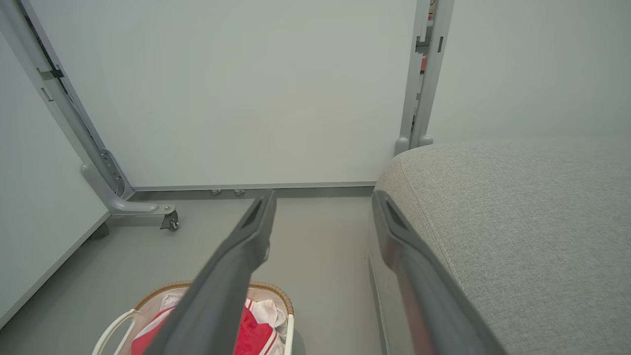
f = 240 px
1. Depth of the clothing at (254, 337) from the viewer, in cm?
37.8 cm
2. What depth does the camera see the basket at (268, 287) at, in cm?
43.6 cm
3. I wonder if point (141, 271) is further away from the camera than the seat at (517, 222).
yes
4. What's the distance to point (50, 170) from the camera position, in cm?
58.5 cm
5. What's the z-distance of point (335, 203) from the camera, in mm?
840 mm
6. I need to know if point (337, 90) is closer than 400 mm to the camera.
no
